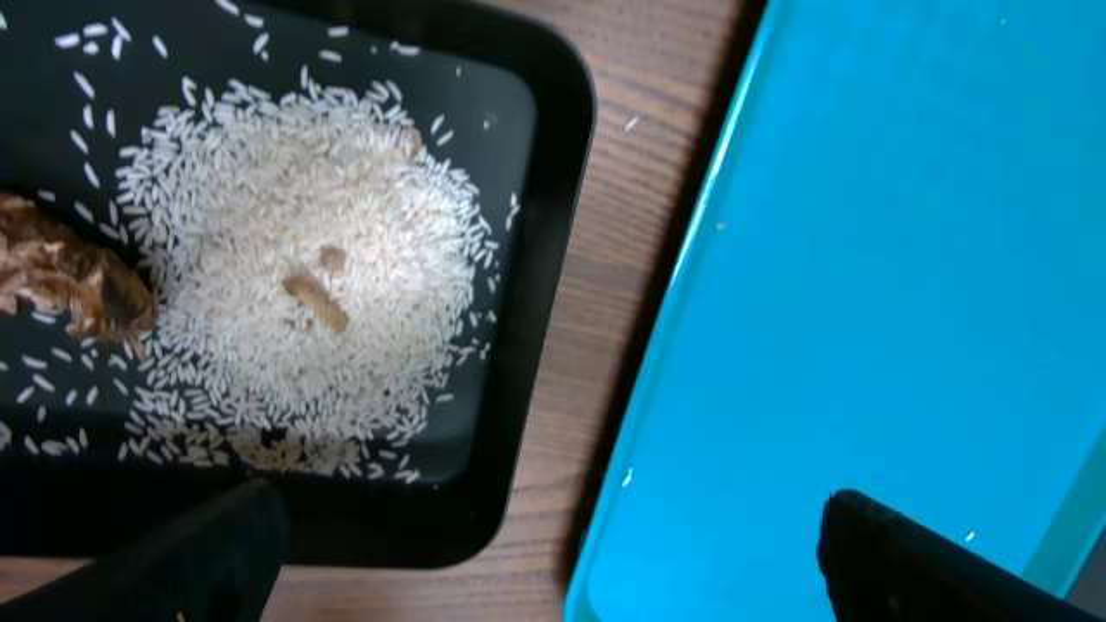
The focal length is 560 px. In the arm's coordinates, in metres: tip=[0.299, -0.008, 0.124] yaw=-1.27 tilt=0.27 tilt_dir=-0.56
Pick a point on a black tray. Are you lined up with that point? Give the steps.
Black tray: at (82, 503)
Spot straight below the gripper: (481, 308)
Error right in the image ≈ -0.143 m
Error up in the image ≈ -0.062 m
Image right, in the arm's axes = (cos(yaw), sin(yaw)) = (cos(-1.27), sin(-1.27)) = (0.296, -0.955)
Image up, in the arm's axes = (-sin(yaw), cos(yaw)) = (0.955, 0.296)
Move = error right × image right + error up × image up = -0.143 × (0.296, -0.955) + (-0.062) × (0.955, 0.296) = (-0.102, 0.118) m
Target = tip + move = (0.299, -0.008) + (-0.102, 0.118) = (0.197, 0.110) m
Length of the move = √((-0.102)² + 0.118²) = 0.156 m
Lined up (within 0.02 m)? 0.156 ≥ 0.02, so no
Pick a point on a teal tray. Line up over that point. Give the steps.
Teal tray: at (877, 355)
Spot straight below the gripper: (481, 308)
Error right in the image ≈ 0.189 m
Error up in the image ≈ -0.033 m
Image right, in the arm's axes = (cos(yaw), sin(yaw)) = (cos(-1.27), sin(-1.27)) = (0.296, -0.955)
Image up, in the arm's axes = (-sin(yaw), cos(yaw)) = (0.955, 0.296)
Move = error right × image right + error up × image up = 0.189 × (0.296, -0.955) + (-0.033) × (0.955, 0.296) = (0.024, -0.190) m
Target = tip + move = (0.299, -0.008) + (0.024, -0.190) = (0.323, -0.198) m
Length of the move = √(0.024² + (-0.190)²) = 0.192 m
Lined up to begin with (within 0.02 m)? 0.192 ≥ 0.02, so no
